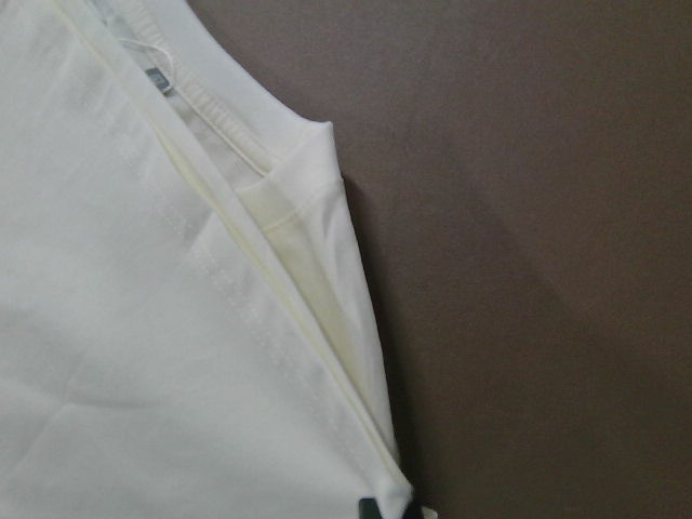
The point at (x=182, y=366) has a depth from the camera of 0.224 m.
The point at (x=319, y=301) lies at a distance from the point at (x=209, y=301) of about 0.056 m.
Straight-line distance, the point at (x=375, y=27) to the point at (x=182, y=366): 0.169 m.
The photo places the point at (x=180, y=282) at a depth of 0.230 m.
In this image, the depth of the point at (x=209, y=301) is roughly 0.226 m.
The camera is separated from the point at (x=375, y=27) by 0.209 m.
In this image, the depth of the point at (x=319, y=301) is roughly 0.202 m.
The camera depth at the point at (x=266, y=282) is 0.214 m.
